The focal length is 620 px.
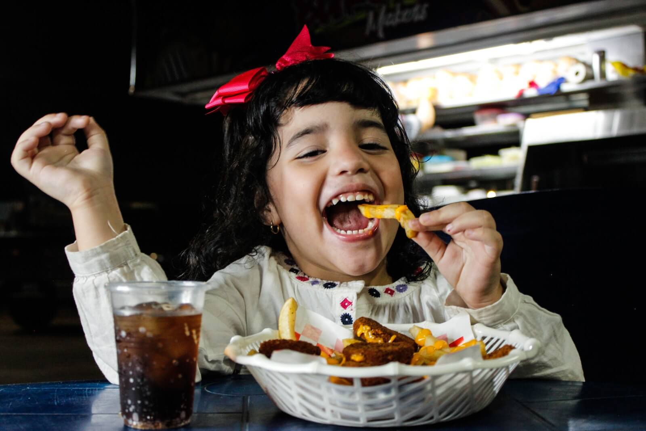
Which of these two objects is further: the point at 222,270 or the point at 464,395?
the point at 222,270

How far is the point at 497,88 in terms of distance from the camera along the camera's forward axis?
4.20 metres

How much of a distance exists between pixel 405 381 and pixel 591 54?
387 centimetres

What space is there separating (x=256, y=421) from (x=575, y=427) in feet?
1.17

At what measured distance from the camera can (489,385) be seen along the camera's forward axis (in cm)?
73

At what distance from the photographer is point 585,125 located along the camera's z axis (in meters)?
4.09

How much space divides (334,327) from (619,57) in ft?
12.0

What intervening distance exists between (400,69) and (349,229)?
331cm

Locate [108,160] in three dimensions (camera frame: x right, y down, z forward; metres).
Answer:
(-0.36, -0.09, 1.04)

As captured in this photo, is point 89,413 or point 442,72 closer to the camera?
point 89,413

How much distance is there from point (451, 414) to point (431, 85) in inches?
156

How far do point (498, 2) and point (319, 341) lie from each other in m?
3.14

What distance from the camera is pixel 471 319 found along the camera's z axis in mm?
1095

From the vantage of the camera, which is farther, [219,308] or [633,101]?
[633,101]

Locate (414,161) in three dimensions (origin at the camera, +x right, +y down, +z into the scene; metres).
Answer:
(0.29, -0.17, 1.98)

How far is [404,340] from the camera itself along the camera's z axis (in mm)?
839

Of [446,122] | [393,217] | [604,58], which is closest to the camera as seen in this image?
[393,217]

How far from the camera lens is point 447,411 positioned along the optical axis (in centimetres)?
70

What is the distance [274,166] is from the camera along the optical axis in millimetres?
1434

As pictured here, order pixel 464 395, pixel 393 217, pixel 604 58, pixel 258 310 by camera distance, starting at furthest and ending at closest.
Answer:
pixel 604 58, pixel 258 310, pixel 393 217, pixel 464 395

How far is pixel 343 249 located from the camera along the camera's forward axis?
1273 millimetres

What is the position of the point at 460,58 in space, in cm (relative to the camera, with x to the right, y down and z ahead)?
(94, -107, 424)

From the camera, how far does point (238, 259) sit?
154 centimetres
